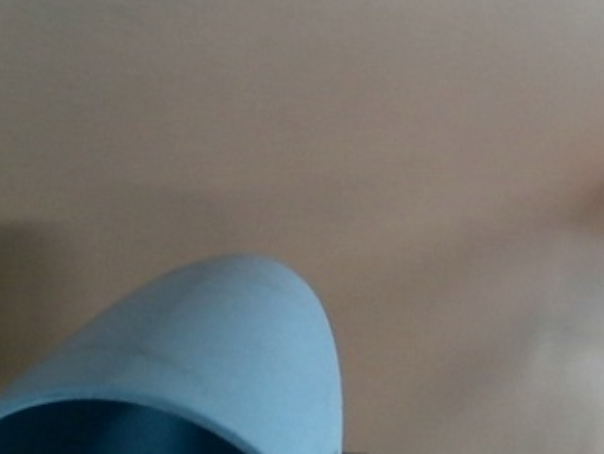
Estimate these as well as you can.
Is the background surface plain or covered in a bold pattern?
Plain

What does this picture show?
A smooth, rounded light blue object with a dark opening is seen close up against a plain brownish surface.

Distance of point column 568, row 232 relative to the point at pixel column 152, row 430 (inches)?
about 17.8 in

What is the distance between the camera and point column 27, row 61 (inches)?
about 9.3 in

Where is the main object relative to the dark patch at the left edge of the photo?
The main object is below and to the right of the dark patch.

